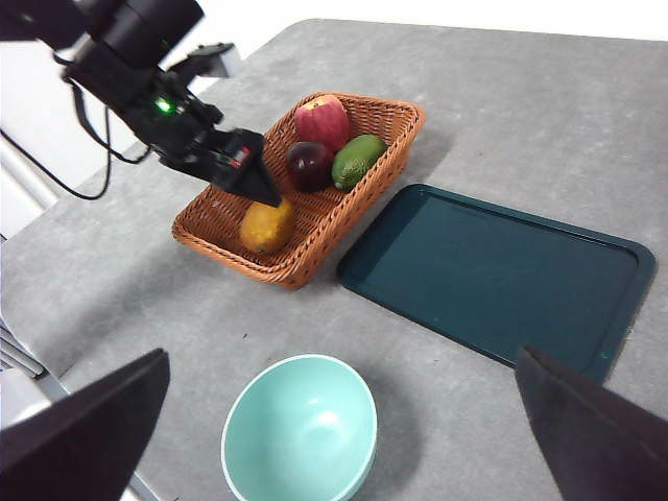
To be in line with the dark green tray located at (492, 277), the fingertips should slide fourteen centimetres right.
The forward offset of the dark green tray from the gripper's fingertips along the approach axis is thirty-one centimetres.
